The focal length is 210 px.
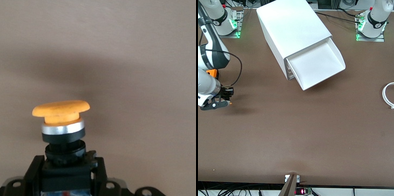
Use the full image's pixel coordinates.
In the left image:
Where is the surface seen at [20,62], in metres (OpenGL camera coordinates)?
(-0.101, 0.046, -0.265)

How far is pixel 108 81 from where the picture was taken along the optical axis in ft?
0.916

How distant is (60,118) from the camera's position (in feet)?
0.450

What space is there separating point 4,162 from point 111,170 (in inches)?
6.34

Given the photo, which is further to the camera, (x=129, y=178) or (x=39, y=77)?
(x=129, y=178)

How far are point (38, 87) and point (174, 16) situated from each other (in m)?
0.195

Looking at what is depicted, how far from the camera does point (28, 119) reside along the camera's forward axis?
0.943 ft

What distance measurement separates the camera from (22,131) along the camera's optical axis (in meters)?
0.291

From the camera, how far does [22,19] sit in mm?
250

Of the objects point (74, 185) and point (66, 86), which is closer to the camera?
point (74, 185)

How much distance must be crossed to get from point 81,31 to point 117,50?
0.171ft

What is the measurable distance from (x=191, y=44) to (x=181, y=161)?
169mm

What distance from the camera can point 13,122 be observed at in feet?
0.941

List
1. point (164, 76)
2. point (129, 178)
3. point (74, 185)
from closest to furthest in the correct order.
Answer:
point (74, 185) → point (164, 76) → point (129, 178)

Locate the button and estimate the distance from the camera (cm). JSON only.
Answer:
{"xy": [61, 141], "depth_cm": 13.6}

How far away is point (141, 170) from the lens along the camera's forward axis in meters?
0.320

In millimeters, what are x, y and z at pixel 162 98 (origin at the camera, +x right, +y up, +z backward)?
(87, 0, -290)

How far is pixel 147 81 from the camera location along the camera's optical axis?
0.282 metres
